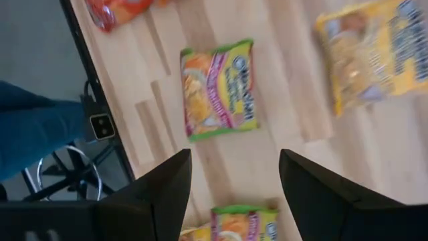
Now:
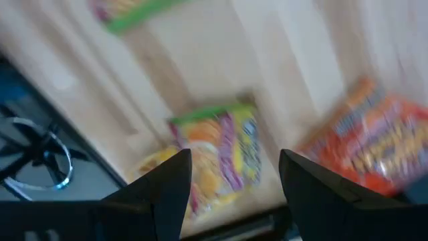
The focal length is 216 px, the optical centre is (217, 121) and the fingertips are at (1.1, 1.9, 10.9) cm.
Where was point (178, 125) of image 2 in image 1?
[218, 214]
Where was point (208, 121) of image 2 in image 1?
[241, 217]
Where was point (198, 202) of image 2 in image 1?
out of view
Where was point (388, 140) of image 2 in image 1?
out of view
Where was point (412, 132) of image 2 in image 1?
out of view
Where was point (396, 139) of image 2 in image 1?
out of view
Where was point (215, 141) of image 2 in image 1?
[242, 234]
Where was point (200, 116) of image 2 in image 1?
[235, 210]
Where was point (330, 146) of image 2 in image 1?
out of view
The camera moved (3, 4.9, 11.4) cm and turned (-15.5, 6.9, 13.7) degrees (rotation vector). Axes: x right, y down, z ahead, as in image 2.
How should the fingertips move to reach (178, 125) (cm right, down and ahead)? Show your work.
In image 1: (218, 214)
Lens distortion: small
Without the rotation = (218, 214) rotated by (15.5, -6.9, -13.7) degrees = (207, 151)
Shift in x = 207 - 178 = 29 px
Pixels from centre = 207 - 217 = -10 px
Depth = (focal length · move right - pixels from centre · move ahead) / shift = (216 · 3 - (-10) · 11.4) / 29 = (648 - (-114)) / 29 = 762 / 29 = 26.3 cm
Right of the camera = (x - centre x) · depth / focal length = (178 - 217) · 26.3 / 216 = -4.7 cm
Down from the camera = (y - centre y) · depth / focal length = (125 - 121) · 26.3 / 216 = 0.5 cm
Offset = (right, down, depth) - fingertips = (-4.7, 0.5, 26.3) - (1.1, 1.9, 10.9) = (-5.8, -1.4, 15.4) cm
Would closing now pinch that exact spot? no
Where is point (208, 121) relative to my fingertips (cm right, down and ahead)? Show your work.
In image 1: (241, 217)
Lens distortion: small
Without the rotation = (241, 217) rotated by (15.5, -6.9, -13.7) degrees = (228, 148)
Shift in y = 148 - 121 = 27 px
Pixels from centre = 148 - 121 = 27 px
Depth = (focal length · move down - pixels from centre · move ahead) / shift = (216 · 4.9 - 27 · 11.4) / 27 = (1058.4 - 307.8) / 27 = 750.6 / 27 = 27.8 cm
Right of the camera = (x - centre x) · depth / focal length = (208 - 217) · 27.8 / 216 = -1.2 cm
Down from the camera = (y - centre y) · depth / focal length = (121 - 121) · 27.8 / 216 = 0.0 cm
Offset = (right, down, depth) - fingertips = (-1.2, 0.0, 27.8) - (1.1, 1.9, 10.9) = (-2.3, -1.9, 16.9) cm
Would closing now pinch that exact spot? no
